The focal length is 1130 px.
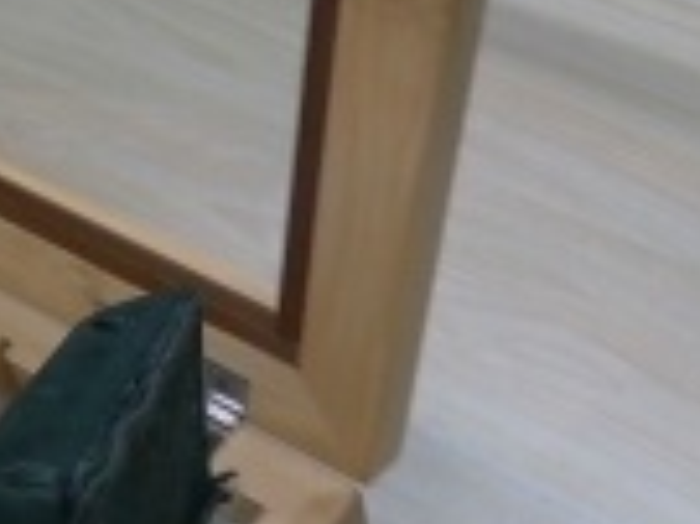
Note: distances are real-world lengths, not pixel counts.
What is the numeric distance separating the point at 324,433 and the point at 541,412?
10.6 cm

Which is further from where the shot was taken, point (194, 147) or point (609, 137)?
point (609, 137)

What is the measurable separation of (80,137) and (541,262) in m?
0.15

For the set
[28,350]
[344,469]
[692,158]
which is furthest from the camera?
[692,158]

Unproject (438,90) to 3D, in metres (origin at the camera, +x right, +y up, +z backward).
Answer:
(0.013, 0.025, -0.165)

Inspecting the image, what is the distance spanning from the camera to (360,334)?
0.631 ft

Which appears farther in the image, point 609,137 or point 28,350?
point 609,137

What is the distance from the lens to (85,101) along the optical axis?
0.22m

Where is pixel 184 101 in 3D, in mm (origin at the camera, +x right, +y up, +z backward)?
(-30, 29, -207)

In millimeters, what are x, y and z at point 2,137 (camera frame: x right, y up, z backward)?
(-71, 25, -237)

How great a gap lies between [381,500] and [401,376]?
3.67 inches

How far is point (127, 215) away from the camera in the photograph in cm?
22.6

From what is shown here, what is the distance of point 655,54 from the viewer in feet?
1.26

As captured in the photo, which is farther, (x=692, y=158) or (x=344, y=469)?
(x=692, y=158)

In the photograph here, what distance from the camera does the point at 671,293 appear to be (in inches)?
12.53

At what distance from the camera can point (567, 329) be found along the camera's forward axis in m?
0.31

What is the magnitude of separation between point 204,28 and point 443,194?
5.2 cm

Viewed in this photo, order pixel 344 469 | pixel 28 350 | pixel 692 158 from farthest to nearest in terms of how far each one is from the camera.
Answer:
pixel 692 158 → pixel 28 350 → pixel 344 469

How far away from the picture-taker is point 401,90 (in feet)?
0.55

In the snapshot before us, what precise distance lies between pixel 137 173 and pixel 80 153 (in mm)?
15

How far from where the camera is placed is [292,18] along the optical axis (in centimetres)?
18.8

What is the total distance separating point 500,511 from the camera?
0.913 ft

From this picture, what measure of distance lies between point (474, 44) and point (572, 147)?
0.649 ft
